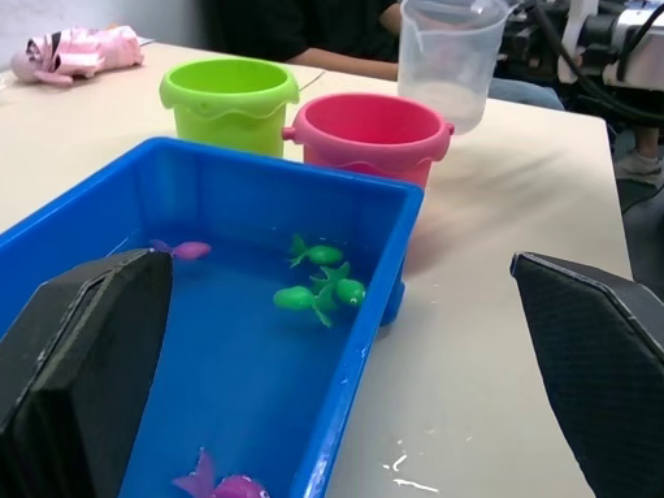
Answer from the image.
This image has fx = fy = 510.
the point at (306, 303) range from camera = 0.297 meters.
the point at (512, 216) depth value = 0.428 meters.
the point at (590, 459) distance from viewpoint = 0.077 meters.
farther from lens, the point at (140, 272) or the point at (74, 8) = The point at (74, 8).
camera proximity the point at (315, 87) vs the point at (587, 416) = The point at (587, 416).
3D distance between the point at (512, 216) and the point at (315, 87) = 0.370 meters.
